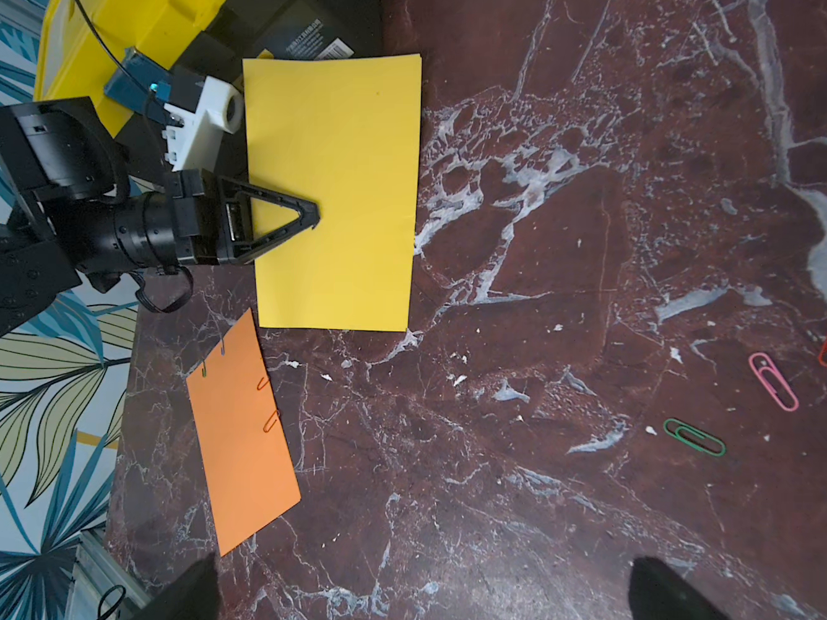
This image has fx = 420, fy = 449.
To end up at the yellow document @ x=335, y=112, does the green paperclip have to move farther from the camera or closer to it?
farther

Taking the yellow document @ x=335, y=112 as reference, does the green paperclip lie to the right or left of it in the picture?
right

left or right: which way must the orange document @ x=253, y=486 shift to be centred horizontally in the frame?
right

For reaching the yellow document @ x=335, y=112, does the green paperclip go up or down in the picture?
up

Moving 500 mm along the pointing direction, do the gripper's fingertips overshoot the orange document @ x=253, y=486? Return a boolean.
True

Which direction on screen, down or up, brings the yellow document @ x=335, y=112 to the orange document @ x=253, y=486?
down

